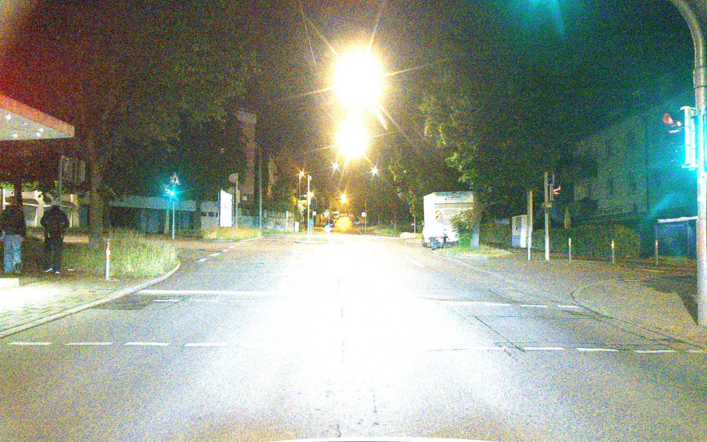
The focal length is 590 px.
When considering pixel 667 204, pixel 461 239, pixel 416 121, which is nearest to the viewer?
pixel 461 239

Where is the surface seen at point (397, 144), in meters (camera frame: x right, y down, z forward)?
(2.87, -5.19, 44.67)

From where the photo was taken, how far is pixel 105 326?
8534mm

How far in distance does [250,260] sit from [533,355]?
16174 mm

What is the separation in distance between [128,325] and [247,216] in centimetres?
5948

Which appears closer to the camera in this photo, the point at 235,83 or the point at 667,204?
the point at 235,83

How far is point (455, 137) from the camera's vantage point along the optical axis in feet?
89.1

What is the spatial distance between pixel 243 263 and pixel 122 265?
5811 mm

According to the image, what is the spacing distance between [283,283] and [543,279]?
7.06 metres

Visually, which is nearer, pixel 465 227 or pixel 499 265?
pixel 499 265

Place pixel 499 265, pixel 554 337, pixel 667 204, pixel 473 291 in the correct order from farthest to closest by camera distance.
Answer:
pixel 667 204, pixel 499 265, pixel 473 291, pixel 554 337

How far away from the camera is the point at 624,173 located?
131 feet

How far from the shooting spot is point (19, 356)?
6.74 metres

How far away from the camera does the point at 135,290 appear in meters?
12.4

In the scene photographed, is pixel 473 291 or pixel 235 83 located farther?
pixel 235 83

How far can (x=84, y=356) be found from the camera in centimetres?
668

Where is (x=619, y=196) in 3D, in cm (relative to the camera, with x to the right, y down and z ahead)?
(1777, -134, 4061)

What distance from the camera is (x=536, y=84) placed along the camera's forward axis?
24.4 metres

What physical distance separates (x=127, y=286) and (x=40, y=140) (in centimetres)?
332

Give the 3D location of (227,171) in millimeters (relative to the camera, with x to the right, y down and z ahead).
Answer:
(-10896, -3621, 49183)

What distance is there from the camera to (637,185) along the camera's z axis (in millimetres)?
37977

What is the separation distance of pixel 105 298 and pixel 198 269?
6.89 meters

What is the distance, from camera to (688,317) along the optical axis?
9671 millimetres
